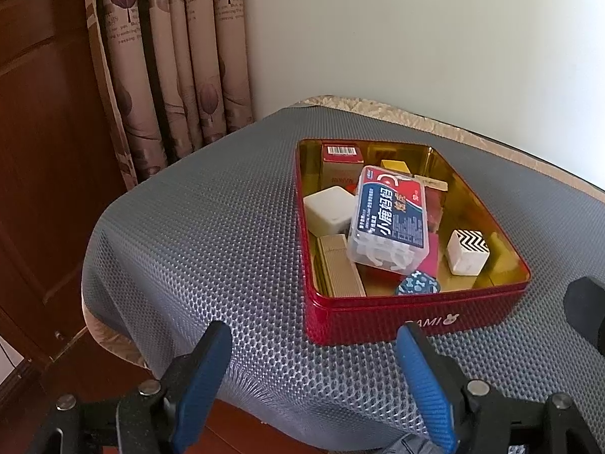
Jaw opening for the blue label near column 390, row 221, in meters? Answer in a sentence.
The width across the blue label near column 390, row 221 works out to 0.056m.

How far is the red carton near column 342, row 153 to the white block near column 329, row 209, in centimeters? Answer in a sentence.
The real-world distance between the red carton near column 342, row 153 and the white block near column 329, row 209 is approximately 9.3cm.

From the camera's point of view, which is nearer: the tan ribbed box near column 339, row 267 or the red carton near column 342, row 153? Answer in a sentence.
In this photo, of the tan ribbed box near column 339, row 267 and the red carton near column 342, row 153, the one closer to the camera is the tan ribbed box.

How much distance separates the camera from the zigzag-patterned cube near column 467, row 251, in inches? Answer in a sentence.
The zigzag-patterned cube near column 467, row 251 lies at roughly 9.7in from the camera.

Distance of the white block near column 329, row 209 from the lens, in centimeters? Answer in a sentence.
The camera sees the white block near column 329, row 209 at a depth of 27.9cm.

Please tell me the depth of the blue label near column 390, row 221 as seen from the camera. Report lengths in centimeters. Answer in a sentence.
From the viewpoint of this photo, the blue label near column 390, row 221 is 23.0cm away.

